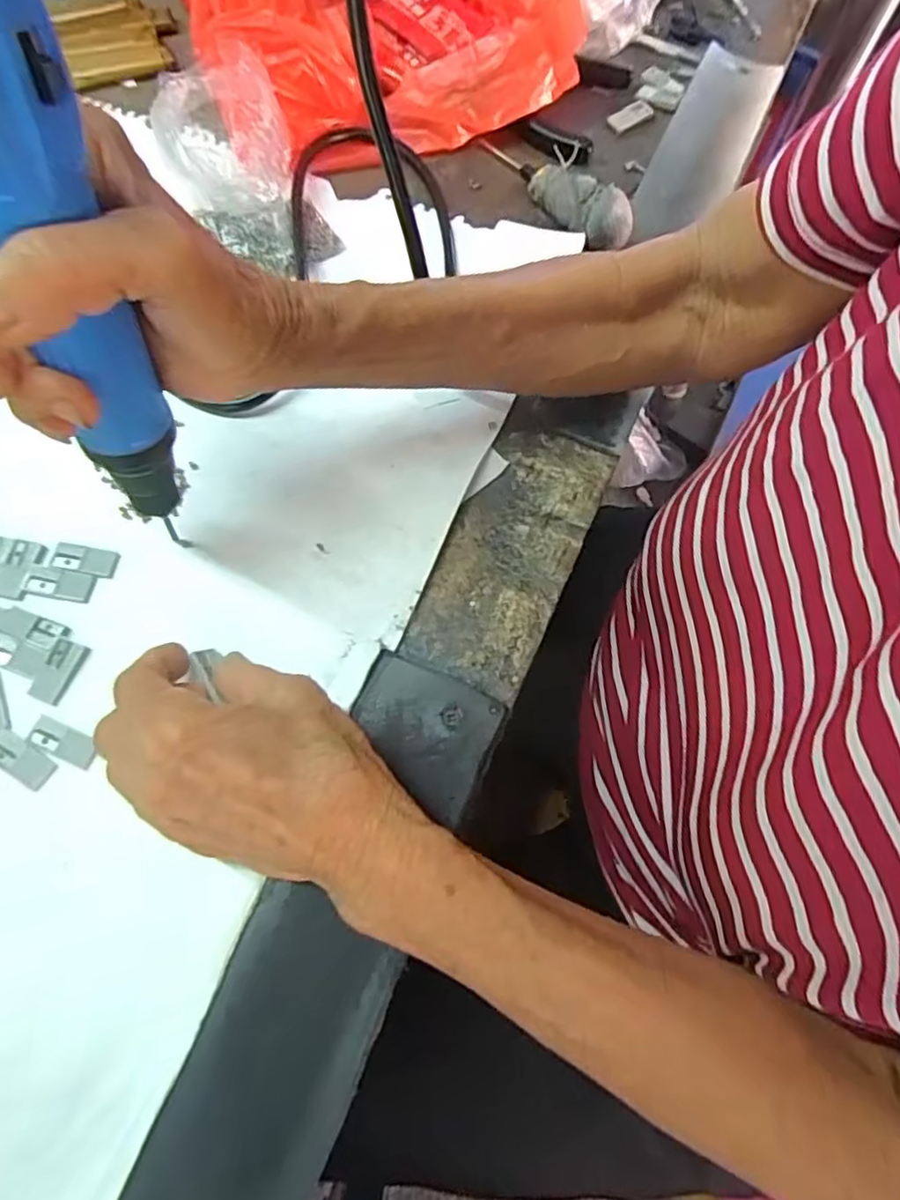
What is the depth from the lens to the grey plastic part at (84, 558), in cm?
29.7
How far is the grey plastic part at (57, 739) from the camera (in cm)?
26.7
